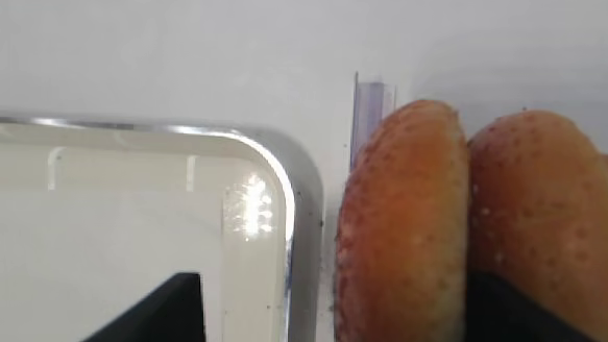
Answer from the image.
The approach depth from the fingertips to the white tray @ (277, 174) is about 0.074 m.
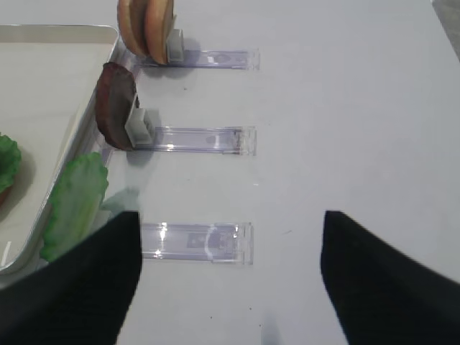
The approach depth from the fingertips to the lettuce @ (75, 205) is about 0.137 m.
